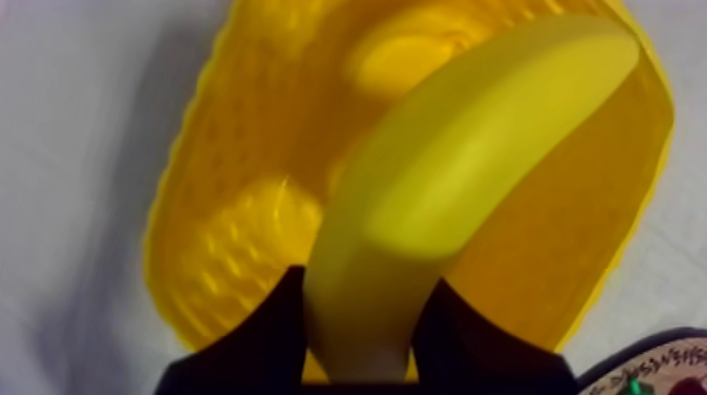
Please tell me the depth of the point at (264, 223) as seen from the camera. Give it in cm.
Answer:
23.3 cm
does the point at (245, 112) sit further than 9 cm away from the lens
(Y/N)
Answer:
Y
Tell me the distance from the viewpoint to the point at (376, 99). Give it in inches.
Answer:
9.7 in
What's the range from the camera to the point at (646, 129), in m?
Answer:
0.147 m
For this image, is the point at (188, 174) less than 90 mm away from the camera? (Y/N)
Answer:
N
